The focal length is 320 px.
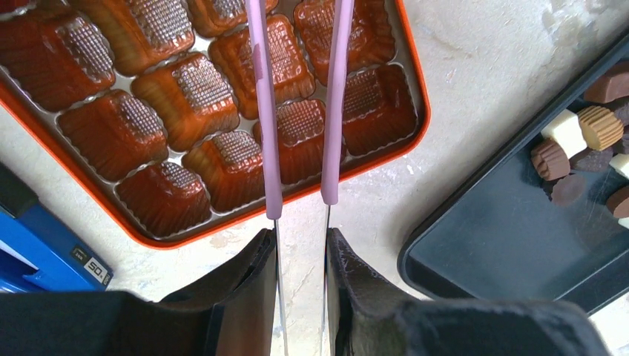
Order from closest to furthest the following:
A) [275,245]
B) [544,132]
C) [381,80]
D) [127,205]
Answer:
[275,245] < [127,205] < [381,80] < [544,132]

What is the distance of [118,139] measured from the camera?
0.197 m

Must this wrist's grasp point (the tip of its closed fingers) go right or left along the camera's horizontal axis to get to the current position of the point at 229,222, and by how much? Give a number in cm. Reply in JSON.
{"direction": "left", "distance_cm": 4.5}

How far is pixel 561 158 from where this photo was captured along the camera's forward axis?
0.233 m

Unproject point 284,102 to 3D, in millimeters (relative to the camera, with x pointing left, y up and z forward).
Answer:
(22, 50, 204)

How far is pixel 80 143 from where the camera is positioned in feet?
0.541

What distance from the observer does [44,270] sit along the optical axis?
22.6 cm

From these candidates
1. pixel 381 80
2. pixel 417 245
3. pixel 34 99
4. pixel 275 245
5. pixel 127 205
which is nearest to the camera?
pixel 275 245

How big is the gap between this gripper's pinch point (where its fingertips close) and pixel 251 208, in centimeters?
5.1

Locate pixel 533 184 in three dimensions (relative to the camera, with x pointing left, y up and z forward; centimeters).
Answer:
(-18.2, -0.3, 26.8)

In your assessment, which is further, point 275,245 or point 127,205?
point 127,205

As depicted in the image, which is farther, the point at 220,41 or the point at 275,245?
the point at 220,41

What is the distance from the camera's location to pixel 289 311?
1.026ft

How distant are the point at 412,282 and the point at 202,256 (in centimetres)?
18.2

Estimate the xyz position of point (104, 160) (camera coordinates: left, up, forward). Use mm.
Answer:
(120, 11, 176)

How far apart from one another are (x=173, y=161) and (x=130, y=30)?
0.248ft

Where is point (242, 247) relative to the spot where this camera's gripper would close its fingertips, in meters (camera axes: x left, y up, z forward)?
(0.057, -0.031, 0.120)

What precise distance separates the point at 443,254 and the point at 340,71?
23.7 cm

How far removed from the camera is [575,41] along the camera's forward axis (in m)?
0.214

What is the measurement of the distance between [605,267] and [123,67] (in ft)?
1.490

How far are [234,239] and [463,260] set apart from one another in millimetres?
213

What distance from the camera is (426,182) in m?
0.256

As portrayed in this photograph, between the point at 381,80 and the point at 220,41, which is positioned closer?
the point at 220,41

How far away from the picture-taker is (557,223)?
0.964 feet

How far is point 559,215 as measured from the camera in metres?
0.289

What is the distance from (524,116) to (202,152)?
9.09 inches

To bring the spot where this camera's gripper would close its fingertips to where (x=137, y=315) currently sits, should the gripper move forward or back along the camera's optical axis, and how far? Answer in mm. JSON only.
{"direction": "back", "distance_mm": 112}
